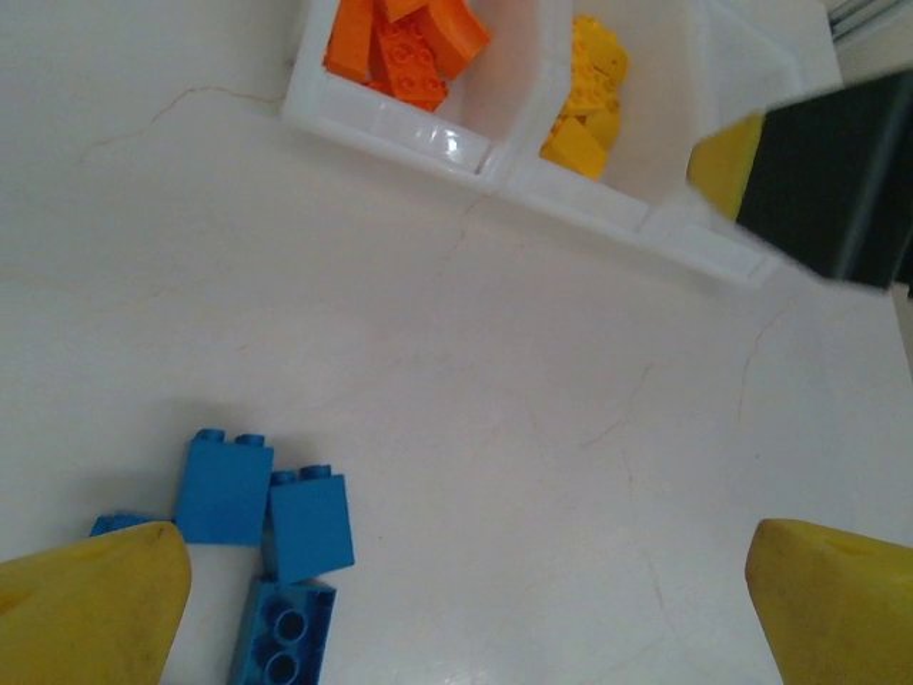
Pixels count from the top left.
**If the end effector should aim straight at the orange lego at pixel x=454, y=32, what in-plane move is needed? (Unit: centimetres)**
0.5 to the left, then 9.3 up

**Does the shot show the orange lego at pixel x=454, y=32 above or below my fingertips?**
above

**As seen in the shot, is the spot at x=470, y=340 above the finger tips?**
yes

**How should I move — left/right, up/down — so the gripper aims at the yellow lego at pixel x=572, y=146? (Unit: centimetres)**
6.8 to the right, then 3.1 up

